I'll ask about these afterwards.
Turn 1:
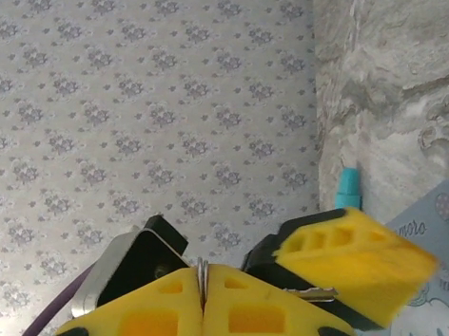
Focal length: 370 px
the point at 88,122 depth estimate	704 millimeters
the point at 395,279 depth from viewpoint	146 millimeters
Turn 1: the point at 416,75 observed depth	395 millimeters
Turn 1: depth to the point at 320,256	157 millimeters
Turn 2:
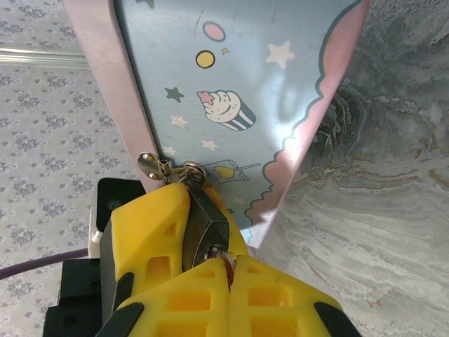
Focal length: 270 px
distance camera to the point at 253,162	100 millimeters
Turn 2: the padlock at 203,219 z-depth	99 millimeters
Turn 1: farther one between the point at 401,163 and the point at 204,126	the point at 204,126
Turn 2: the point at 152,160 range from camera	115 millimeters
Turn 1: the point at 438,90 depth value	362 millimeters
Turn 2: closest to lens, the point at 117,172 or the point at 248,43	the point at 248,43
